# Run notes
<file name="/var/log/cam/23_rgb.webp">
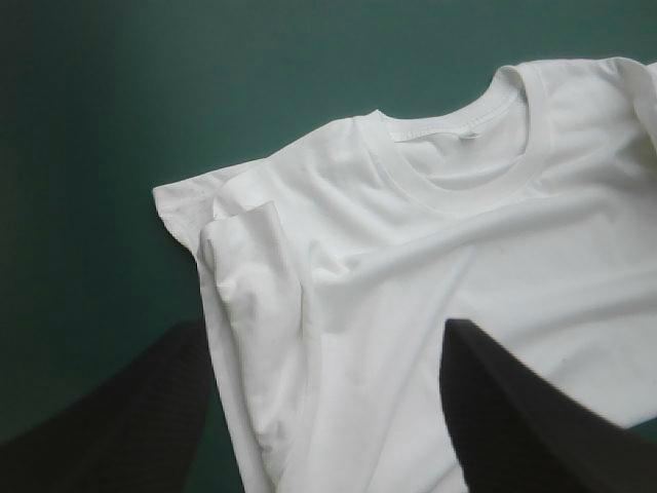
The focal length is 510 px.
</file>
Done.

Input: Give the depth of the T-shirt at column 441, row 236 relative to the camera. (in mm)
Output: 407
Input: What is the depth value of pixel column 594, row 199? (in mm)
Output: 439
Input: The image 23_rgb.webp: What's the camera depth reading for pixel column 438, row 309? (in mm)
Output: 396
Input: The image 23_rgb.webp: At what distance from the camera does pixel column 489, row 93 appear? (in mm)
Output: 460
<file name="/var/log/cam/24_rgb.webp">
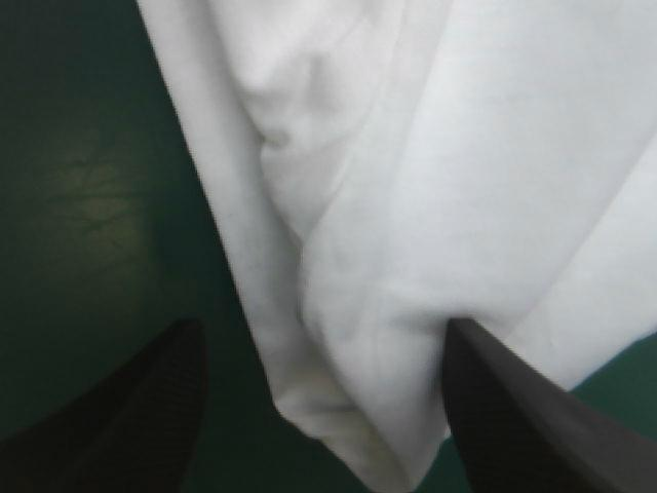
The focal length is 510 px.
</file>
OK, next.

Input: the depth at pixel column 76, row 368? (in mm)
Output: 141
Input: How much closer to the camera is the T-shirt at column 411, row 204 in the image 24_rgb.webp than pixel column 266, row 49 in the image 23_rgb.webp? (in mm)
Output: 339
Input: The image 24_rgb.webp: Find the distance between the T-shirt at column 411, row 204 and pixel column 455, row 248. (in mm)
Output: 15
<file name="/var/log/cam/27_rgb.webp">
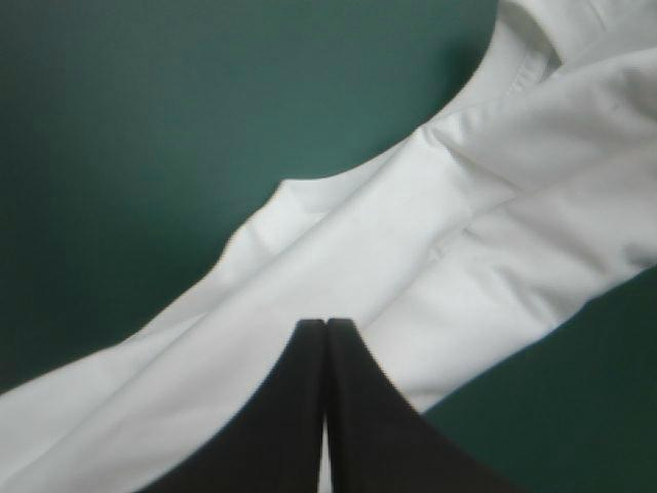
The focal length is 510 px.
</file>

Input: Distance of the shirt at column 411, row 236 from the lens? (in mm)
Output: 238
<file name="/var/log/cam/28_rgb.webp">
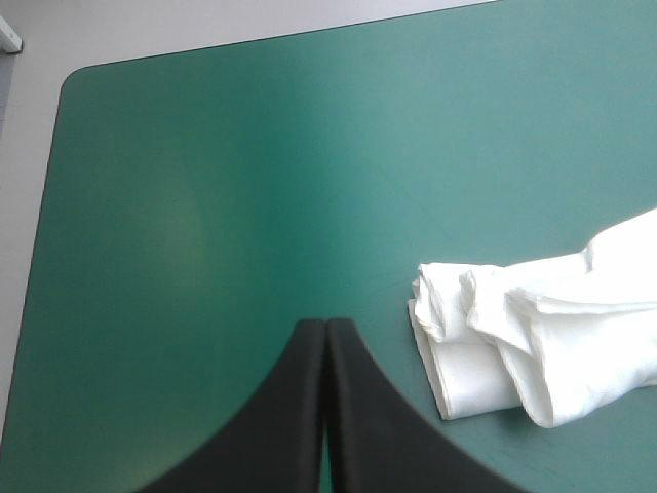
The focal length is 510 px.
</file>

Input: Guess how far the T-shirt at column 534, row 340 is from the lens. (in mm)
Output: 410
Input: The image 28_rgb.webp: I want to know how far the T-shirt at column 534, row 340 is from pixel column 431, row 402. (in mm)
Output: 97
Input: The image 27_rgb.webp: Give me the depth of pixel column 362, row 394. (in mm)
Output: 83
